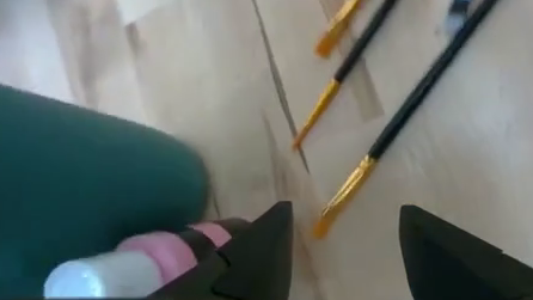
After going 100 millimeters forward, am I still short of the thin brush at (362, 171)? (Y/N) N
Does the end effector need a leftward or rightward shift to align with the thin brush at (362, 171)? That's right.
